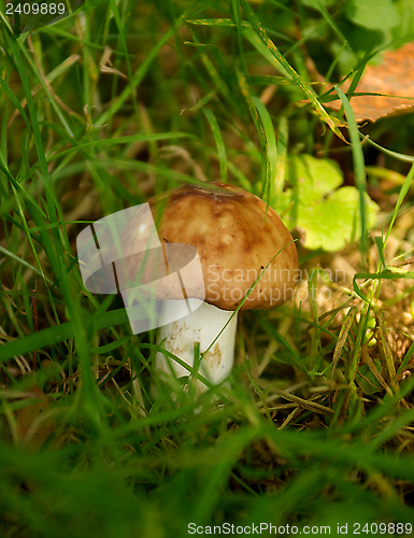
the white mushroom stem at column 200, row 334–the surface at column 322, row 385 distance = 4 cm.
camera-to-white mushroom stem distance = 15 cm.
straight-line distance the surface at column 256, row 299 to the clover leaf at column 323, row 204 = 6 cm.
estimated depth of the clover leaf at column 323, row 204 = 18 cm.
the surface at column 39, row 438 / the mushroom at column 227, row 271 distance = 7 cm.
the mushroom at column 227, row 271 camera distance = 13 cm.
lens-to-surface at column 39, row 438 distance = 13 cm.
